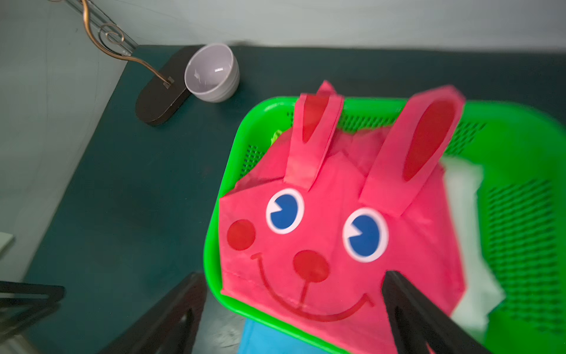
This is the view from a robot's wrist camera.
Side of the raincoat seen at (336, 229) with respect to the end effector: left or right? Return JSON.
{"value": "right"}
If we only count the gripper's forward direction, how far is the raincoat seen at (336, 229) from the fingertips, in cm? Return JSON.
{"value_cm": 13.6}
